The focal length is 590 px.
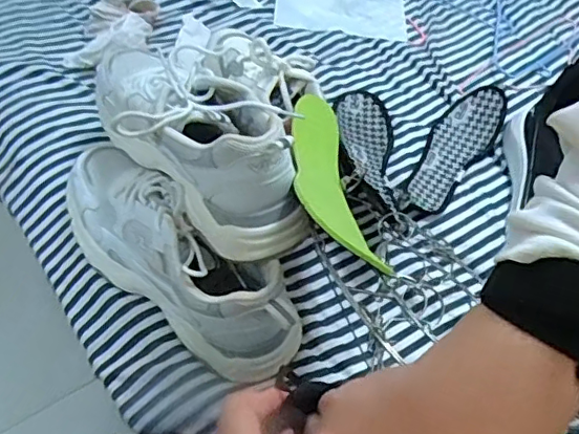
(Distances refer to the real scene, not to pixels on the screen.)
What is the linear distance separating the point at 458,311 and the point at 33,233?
0.451m

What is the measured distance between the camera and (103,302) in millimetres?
572

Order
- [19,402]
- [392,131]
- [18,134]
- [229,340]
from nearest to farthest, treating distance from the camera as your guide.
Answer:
[229,340]
[18,134]
[392,131]
[19,402]

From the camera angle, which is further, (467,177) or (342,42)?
(342,42)

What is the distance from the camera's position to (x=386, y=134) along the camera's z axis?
732 mm

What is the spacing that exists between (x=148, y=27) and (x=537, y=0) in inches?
23.87

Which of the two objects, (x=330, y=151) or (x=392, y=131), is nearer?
(x=330, y=151)

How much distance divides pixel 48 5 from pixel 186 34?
7.42 inches

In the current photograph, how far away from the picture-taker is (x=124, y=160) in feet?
1.899

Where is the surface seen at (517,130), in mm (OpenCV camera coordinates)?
(288, -109, 756)

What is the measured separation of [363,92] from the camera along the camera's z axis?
0.767 metres

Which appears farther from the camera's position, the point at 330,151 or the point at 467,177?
the point at 467,177

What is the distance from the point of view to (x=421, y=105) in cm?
78.7

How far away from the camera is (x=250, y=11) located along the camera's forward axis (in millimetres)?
843

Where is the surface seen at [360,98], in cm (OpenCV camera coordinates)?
(9.1, -15.3, 76.2)

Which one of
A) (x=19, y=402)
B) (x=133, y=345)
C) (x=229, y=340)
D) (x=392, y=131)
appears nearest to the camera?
(x=229, y=340)

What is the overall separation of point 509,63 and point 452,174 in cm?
23.8

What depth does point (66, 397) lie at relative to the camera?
951mm

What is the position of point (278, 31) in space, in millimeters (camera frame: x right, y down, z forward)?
(-15, -257, 823)

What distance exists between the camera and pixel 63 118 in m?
0.670

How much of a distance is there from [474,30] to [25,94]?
63.5 centimetres

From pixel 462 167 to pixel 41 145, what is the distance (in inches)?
19.41

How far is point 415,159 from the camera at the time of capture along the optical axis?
0.721 metres
